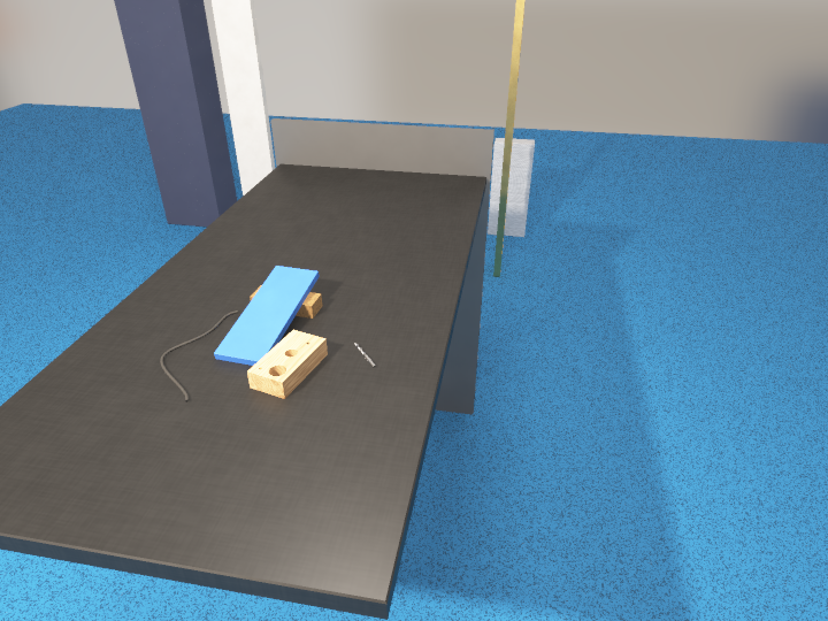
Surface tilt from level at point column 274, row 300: 10 deg
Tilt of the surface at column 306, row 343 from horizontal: 0 deg
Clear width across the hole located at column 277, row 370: 24 mm
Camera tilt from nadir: 58 deg
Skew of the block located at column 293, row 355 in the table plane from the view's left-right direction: 66 deg
